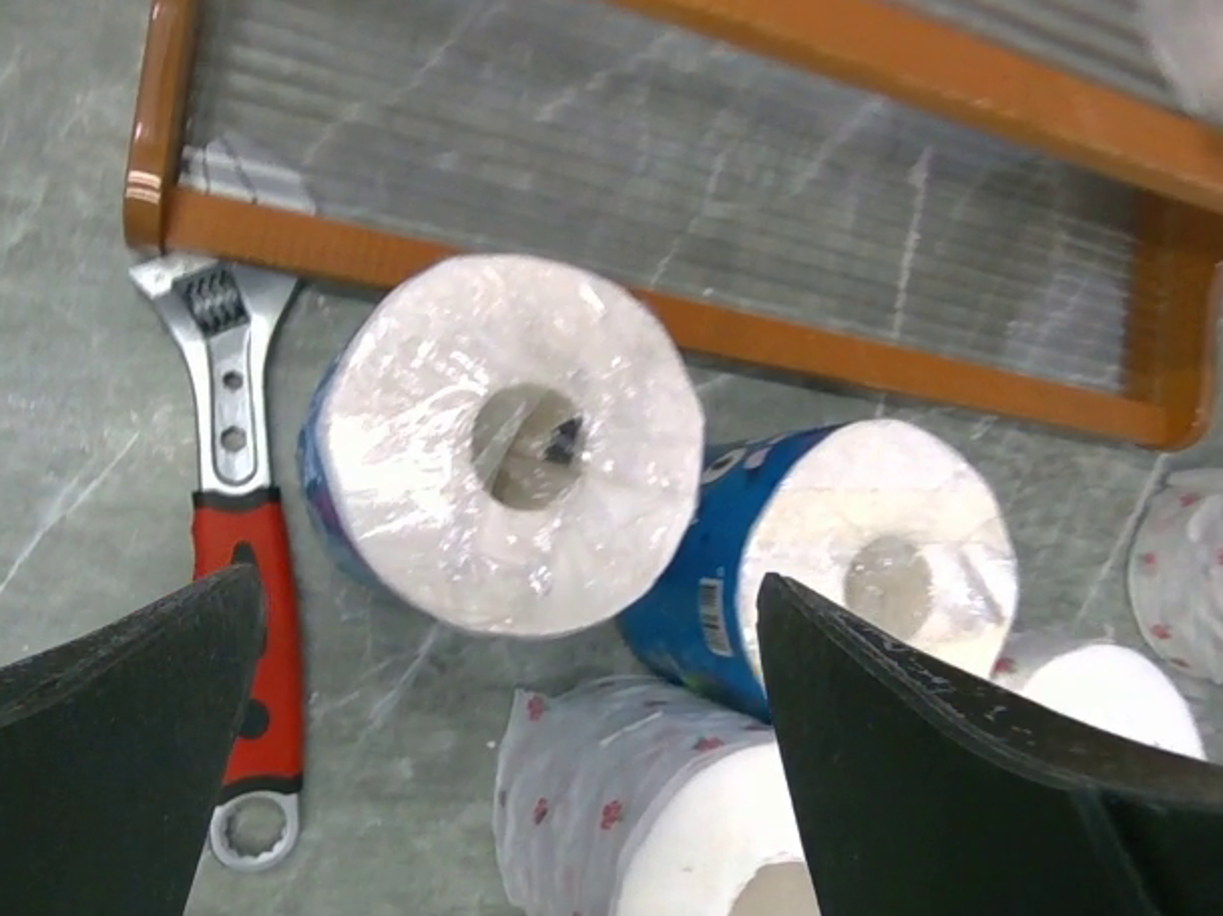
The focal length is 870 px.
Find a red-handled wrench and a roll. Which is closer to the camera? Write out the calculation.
Red-handled wrench: pixel (221, 302), depth ~ 30.1 cm
Roll: pixel (499, 450), depth ~ 23.7 cm
Comparison: 23.7 < 30.1
Closer: roll
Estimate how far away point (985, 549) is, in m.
0.292
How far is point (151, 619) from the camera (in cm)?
11.3
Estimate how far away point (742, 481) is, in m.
0.291
